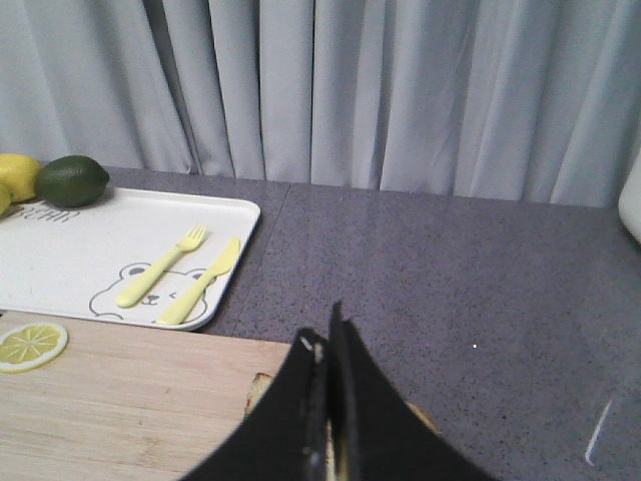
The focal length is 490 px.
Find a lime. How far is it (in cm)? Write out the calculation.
Pixel: (72, 180)
Edges: (72, 155), (72, 206)
Size in pixels = 206 − 155 = 51 px
True size ≈ 6.6 cm
Depth = focal length × true size / size in pixels = 490 × 6.6 / 51 = 63.4 cm
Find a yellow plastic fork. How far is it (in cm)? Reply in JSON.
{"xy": [190, 243], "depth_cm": 58.9}
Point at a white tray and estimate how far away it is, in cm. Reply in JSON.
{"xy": [67, 261], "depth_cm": 55.5}
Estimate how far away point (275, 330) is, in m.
0.476
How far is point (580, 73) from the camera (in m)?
0.643
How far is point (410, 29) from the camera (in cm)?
62.5
